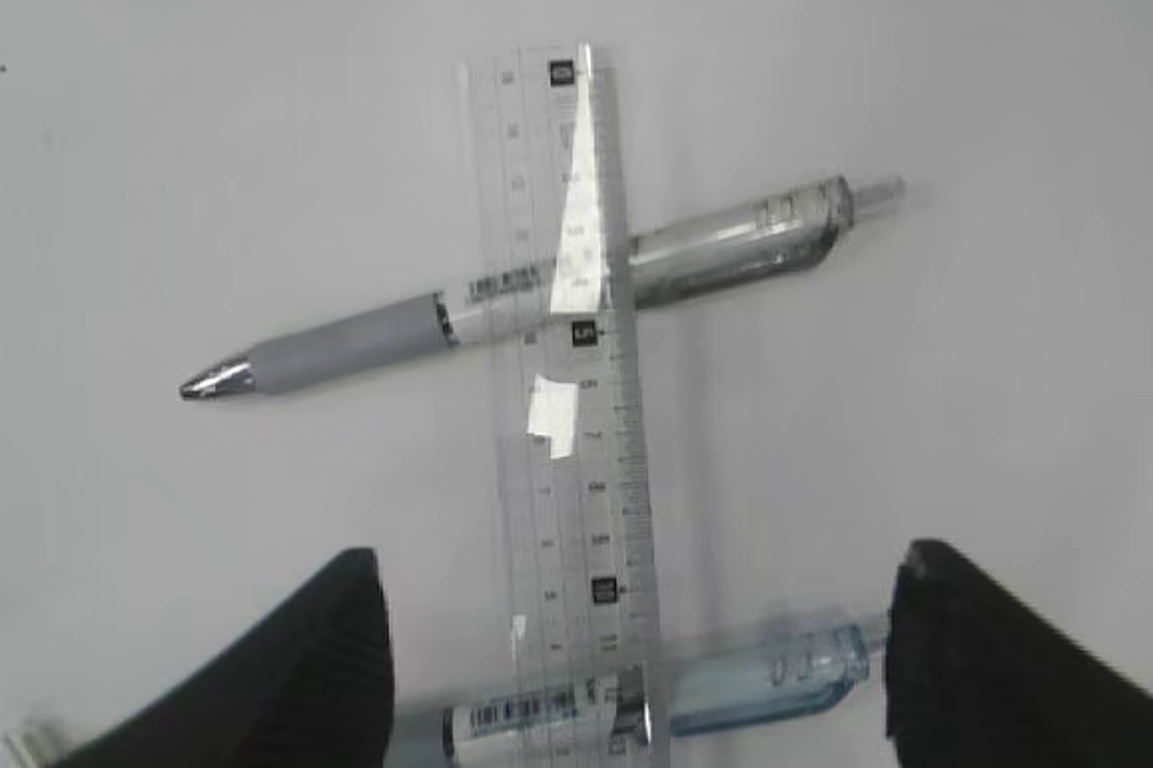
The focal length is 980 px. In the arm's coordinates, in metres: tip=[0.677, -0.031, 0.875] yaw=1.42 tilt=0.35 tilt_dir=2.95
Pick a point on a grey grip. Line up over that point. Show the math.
Grey grip: at (405, 330)
Spot straight below the gripper: (619, 464)
Gap right in the picture ≈ -0.043 m
Gap up in the picture ≈ 0.027 m
Picture right, in the arm's axes = (cos(yaw), sin(yaw)) = (cos(1.42), sin(1.42)) = (0.150, 0.989)
Picture up, in the arm's axes = (-sin(yaw), cos(yaw)) = (-0.989, 0.150)
Move = gap right × picture right + gap up × picture up = -0.043 × (0.150, 0.989) + 0.027 × (-0.989, 0.150) = (-0.033, -0.038) m
Goal = tip + move = (0.677, -0.031) + (-0.033, -0.038) = (0.644, -0.069) m
Length of the move = √((-0.033)² + (-0.038)²) = 0.050 m
Already lined up (within 0.02 m)? 0.050 ≥ 0.02, so no
